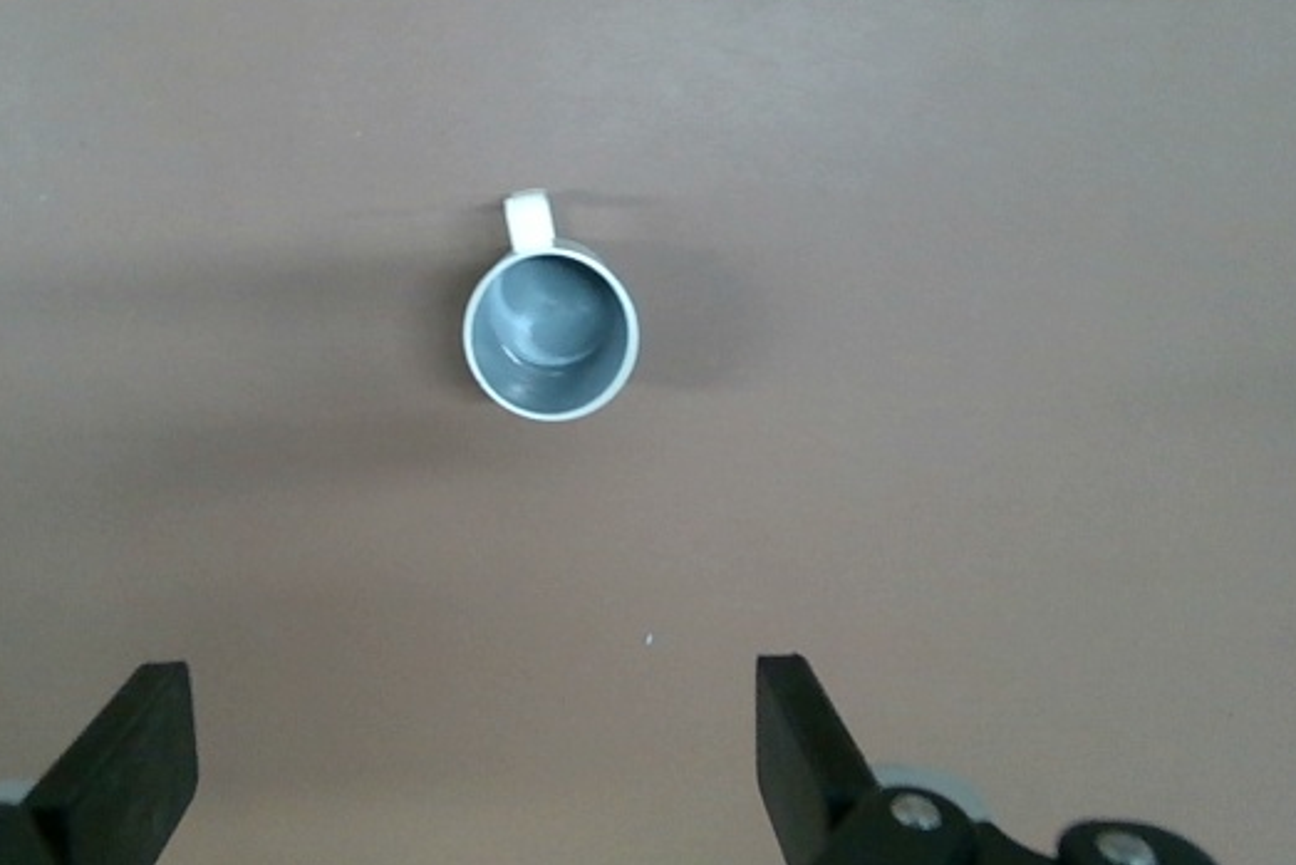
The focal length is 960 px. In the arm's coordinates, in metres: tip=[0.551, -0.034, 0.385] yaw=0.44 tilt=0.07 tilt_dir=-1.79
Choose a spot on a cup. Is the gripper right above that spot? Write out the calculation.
Cup: pixel (548, 318)
Where the gripper would land: (545, 313)
Offset right in the picture ≈ 0.002 m
Offset up in the picture ≈ -0.003 m
Picture right, in the arm's axes = (cos(yaw), sin(yaw)) = (cos(0.44), sin(0.44)) = (0.905, 0.426)
Picture up, in the arm's axes = (-sin(yaw), cos(yaw)) = (-0.426, 0.905)
Move = offset right · picture right + offset up · picture up = 0.002 · (0.905, 0.426) + (-0.003) · (-0.426, 0.905) = (0.003, -0.002) m
Goal = tip + move = (0.551, -0.034) + (0.003, -0.002) = (0.554, -0.036) m
Distance to move = √(0.003² + (-0.002)²) = 0.004 m
Lined up (within 0.02 m)? 0.004 < 0.02, so yes
